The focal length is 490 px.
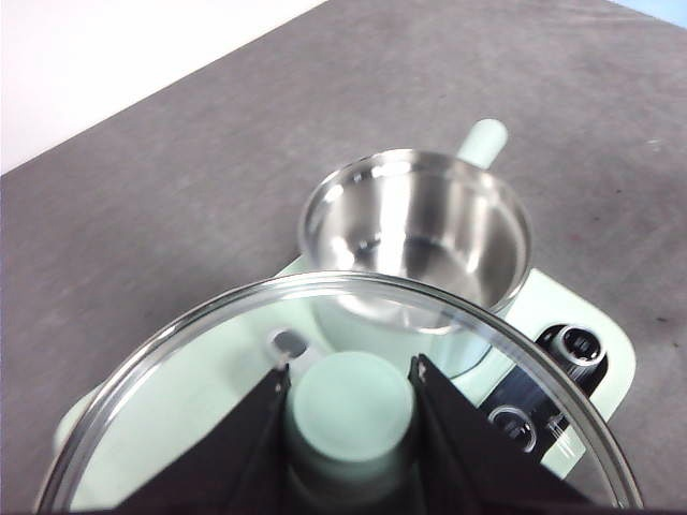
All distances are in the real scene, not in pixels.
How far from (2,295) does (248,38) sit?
0.478 metres

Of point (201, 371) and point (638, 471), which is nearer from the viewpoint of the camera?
point (201, 371)

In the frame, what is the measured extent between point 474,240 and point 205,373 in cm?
27.4

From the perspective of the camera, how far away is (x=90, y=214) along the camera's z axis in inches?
20.96

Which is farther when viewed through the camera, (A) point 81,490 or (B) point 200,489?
(A) point 81,490

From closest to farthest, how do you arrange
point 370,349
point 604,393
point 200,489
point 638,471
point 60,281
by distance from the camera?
point 200,489, point 370,349, point 604,393, point 638,471, point 60,281

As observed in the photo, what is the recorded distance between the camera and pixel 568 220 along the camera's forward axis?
51.8cm

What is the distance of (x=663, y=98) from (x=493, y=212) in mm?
437

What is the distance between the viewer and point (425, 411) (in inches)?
3.83

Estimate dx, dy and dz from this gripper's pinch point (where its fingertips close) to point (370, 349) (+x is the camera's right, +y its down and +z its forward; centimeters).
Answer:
(0.7, 0.9, 8.0)

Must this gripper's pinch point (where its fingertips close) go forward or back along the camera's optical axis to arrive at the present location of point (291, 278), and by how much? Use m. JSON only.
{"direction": "forward", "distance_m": 0.055}

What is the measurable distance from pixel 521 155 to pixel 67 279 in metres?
0.510

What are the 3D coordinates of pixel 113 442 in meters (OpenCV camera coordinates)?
(-0.070, 0.054, 0.144)

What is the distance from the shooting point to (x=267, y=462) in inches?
3.72

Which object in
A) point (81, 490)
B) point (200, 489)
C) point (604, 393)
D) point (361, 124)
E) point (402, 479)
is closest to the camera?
point (200, 489)

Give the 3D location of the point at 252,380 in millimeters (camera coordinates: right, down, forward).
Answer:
(-35, 43, 172)

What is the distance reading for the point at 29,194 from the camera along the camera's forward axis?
551mm

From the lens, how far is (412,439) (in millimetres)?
97

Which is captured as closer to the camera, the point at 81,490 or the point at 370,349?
the point at 81,490

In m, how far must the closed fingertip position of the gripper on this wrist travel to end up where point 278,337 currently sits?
0.058

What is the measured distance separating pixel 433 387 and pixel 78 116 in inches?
25.34

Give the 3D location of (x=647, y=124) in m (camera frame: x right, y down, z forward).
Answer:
(0.365, -0.164, 0.605)

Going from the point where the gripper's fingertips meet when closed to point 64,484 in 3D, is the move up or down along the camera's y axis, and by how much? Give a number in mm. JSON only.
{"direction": "down", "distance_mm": 31}

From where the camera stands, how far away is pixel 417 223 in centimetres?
40.3

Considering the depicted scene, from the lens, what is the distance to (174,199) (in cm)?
54.5

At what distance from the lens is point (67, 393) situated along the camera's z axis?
41.6cm

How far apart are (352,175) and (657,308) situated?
314mm
